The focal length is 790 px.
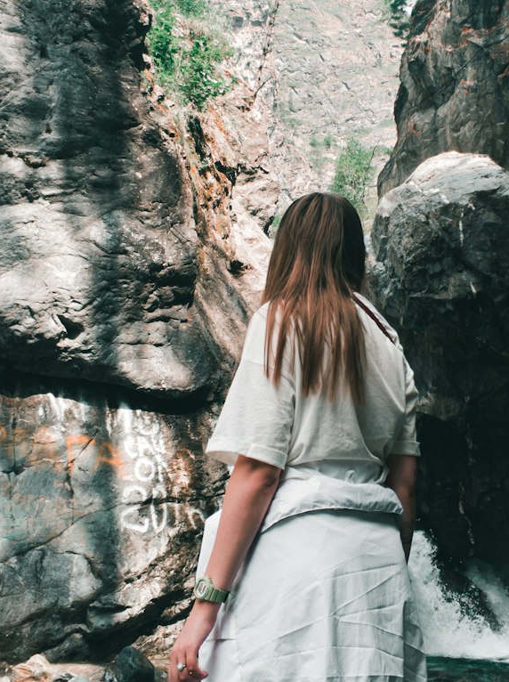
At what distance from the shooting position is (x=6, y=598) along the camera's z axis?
8.16m

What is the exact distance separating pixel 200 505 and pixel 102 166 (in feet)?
14.7

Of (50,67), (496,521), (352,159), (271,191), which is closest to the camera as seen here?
(50,67)

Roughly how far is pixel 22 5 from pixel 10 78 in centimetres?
126

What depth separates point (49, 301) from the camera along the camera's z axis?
9.20 meters

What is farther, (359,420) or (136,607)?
(136,607)

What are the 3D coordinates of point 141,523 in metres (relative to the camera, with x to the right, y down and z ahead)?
(-1.26, 2.04, 9.07)

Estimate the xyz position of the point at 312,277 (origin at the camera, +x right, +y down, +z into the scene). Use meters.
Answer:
(0.15, -0.16, 2.00)

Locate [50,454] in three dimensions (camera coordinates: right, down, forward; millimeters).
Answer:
(-2291, 1259, 8999)

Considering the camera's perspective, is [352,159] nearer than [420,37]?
No

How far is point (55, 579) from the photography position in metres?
8.45

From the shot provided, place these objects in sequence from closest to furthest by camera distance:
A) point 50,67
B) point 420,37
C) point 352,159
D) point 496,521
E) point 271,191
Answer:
point 50,67 → point 496,521 → point 271,191 → point 420,37 → point 352,159

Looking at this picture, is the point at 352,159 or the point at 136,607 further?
the point at 352,159

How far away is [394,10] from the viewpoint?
27841mm

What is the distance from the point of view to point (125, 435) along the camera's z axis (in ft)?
31.1

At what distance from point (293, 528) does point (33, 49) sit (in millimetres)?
9886

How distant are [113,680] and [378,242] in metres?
7.91

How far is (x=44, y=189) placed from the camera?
9834mm

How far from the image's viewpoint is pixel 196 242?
35.7 feet

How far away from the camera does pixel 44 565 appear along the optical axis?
8.45m

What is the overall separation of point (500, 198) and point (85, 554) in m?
7.38

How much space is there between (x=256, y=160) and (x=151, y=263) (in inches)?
326

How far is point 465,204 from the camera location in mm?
11344
